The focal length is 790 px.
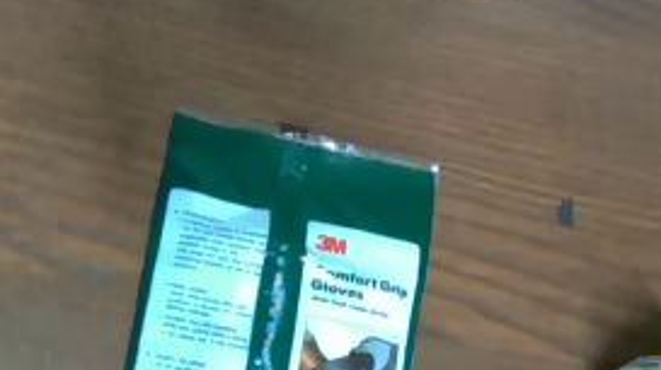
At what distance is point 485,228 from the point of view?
1.429ft

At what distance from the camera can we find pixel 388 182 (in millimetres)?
418

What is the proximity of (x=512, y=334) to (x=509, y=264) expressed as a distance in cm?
3.6

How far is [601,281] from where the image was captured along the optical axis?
0.451 metres

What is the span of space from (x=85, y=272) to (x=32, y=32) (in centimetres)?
12.5

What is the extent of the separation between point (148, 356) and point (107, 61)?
0.150m

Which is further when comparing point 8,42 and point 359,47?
point 359,47

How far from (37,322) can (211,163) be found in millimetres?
115

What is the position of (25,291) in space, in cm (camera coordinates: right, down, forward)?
(-14.3, 5.0, 34.9)

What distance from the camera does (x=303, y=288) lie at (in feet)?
1.251

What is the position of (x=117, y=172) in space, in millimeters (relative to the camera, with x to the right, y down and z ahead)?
(-105, -6, 377)

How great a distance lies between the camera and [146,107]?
38.9 centimetres

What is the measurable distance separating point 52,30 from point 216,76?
0.087 meters

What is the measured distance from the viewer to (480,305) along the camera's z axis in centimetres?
42.4

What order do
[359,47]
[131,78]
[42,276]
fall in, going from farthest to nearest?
[359,47] > [131,78] > [42,276]

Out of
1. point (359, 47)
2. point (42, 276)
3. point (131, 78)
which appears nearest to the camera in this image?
point (42, 276)

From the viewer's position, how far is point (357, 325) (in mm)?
386

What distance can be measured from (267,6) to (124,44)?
0.081m

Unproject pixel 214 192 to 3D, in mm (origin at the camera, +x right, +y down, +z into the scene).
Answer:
(-58, 4, 384)

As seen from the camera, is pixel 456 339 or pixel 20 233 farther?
pixel 456 339

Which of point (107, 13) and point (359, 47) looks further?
point (359, 47)

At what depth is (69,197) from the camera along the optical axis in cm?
36.6

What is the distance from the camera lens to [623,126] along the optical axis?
0.478 m
